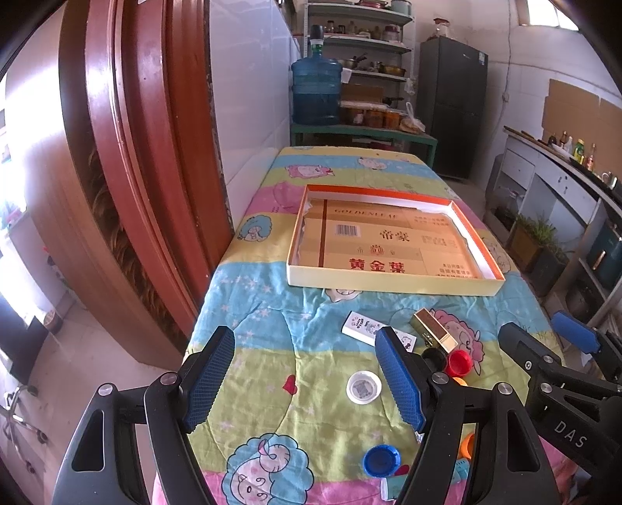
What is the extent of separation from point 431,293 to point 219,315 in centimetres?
25.8

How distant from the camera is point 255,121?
0.448 meters

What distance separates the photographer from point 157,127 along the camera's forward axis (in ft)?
0.610

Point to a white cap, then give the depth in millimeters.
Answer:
(364, 387), 195 millimeters

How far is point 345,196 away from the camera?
43.6cm

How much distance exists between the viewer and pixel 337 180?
532 millimetres

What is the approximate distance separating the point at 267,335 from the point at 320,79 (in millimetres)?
1242

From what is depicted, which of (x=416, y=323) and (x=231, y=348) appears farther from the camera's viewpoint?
(x=416, y=323)

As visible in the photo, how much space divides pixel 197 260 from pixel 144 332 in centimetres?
37.0

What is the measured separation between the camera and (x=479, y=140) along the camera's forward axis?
176.6 centimetres

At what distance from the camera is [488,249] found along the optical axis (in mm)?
350

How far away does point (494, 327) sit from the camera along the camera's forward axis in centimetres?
23.2

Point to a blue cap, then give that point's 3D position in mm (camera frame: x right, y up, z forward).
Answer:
[382,460], at (61, -156, 138)

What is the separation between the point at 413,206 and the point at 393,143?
177.5 centimetres

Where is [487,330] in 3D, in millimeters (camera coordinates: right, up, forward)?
(225, -80, 228)

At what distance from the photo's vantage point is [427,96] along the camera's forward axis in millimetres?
1604

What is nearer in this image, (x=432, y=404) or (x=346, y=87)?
(x=432, y=404)

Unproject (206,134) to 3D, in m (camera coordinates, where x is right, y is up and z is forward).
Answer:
(-0.126, 0.165, 0.250)
